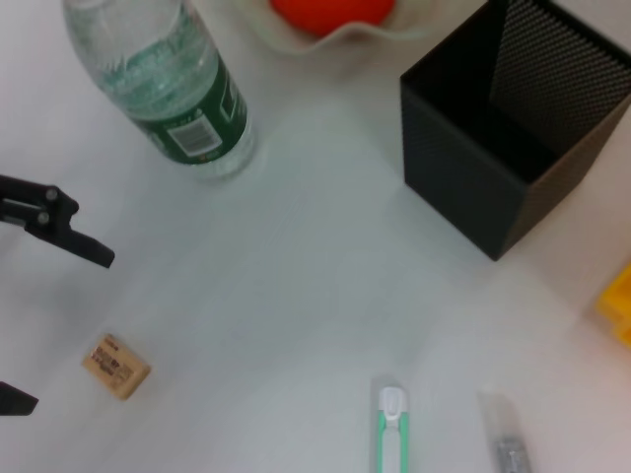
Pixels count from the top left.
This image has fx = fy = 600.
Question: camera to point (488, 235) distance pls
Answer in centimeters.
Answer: 30.6 cm

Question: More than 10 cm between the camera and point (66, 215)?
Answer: yes

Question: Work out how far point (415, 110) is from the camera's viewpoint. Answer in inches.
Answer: 10.4 in

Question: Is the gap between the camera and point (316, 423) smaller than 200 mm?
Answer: no

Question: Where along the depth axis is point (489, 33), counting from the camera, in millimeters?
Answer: 285 mm

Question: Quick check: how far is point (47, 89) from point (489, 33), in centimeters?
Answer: 29.9 cm

